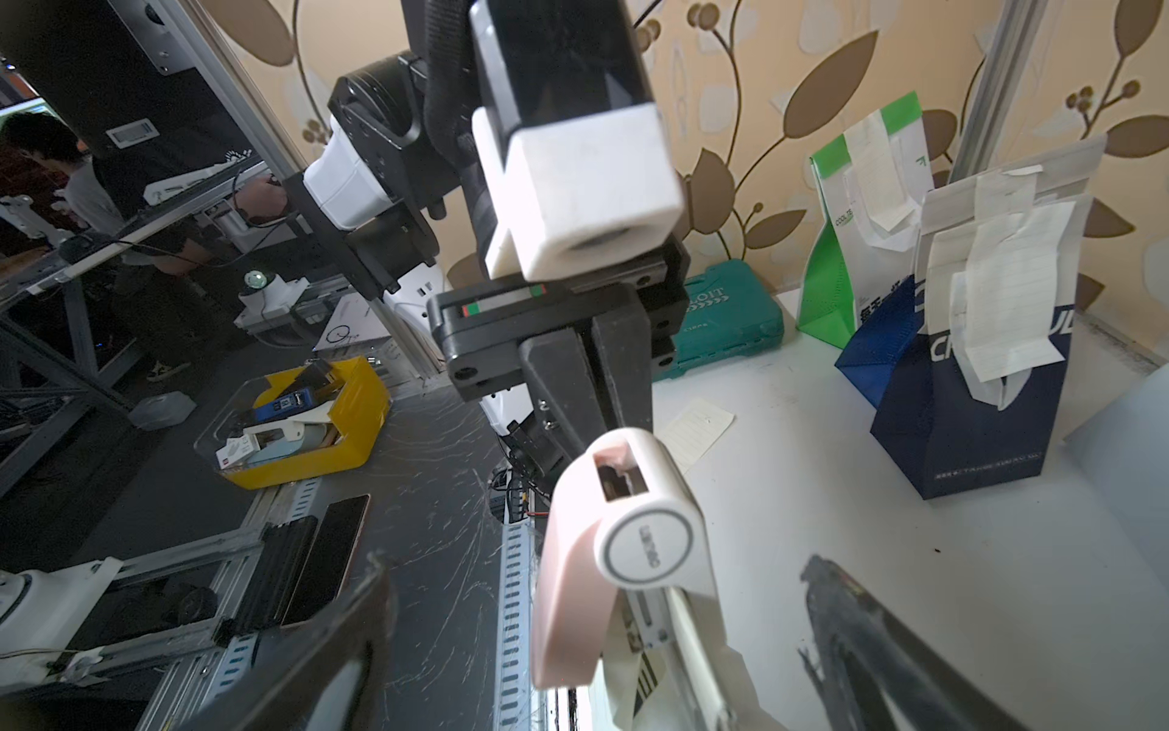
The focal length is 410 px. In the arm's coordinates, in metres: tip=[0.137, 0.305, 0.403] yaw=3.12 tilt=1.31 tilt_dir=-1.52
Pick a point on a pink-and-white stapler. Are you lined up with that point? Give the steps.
Pink-and-white stapler: at (623, 538)
Spot straight below the gripper: (596, 591)
Gap right in the picture: about 0.009 m
Gap up in the picture: about 0.005 m
Picture right, in the arm's axes = (cos(yaw), sin(yaw)) = (cos(3.12), sin(3.12)) = (-1.000, 0.022)
Picture up, in the arm's axes = (-sin(yaw), cos(yaw)) = (-0.022, -1.000)
Move = gap right * picture right + gap up * picture up = 0.009 * (-1.000, 0.022) + 0.005 * (-0.022, -1.000) = (-0.009, -0.005) m
Goal = tip + move = (0.137, 0.305) + (-0.009, -0.005) = (0.128, 0.300) m
Length of the move = sqrt((-0.009)^2 + (-0.005)^2) = 0.010 m
Lined up (within 0.02 m)? 0.010 < 0.02, so yes
